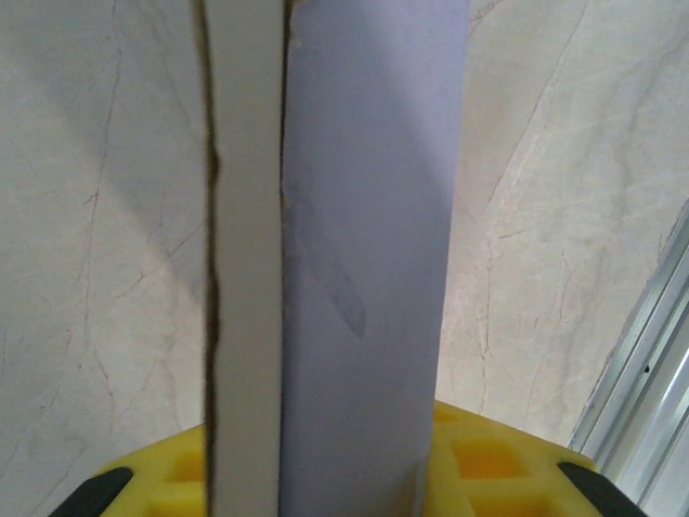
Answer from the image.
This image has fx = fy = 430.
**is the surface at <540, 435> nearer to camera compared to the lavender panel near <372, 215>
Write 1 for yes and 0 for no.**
0

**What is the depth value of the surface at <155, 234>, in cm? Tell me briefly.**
The depth at the surface at <155, 234> is 18.4 cm.

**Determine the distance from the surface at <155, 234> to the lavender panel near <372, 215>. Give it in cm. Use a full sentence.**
The direct distance between the surface at <155, 234> and the lavender panel near <372, 215> works out to 15.5 cm.

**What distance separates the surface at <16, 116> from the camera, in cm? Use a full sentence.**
The distance from the camera to the surface at <16, 116> is 17.3 cm.

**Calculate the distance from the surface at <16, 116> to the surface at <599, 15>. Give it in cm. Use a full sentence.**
Measured in 3D, the distance from the surface at <16, 116> to the surface at <599, 15> is 26.0 cm.

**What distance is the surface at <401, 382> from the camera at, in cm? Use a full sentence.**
The picture puts the surface at <401, 382> at a depth of 6.0 cm.

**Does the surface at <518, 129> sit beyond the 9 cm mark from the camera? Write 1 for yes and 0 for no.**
1

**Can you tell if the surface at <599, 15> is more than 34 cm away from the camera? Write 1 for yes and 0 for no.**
0

